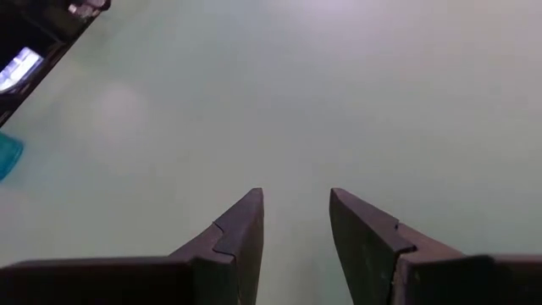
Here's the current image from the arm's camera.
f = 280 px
The blue vase: nearer than 0.2 m to the end effector's fingertips? Answer yes or no.
No.
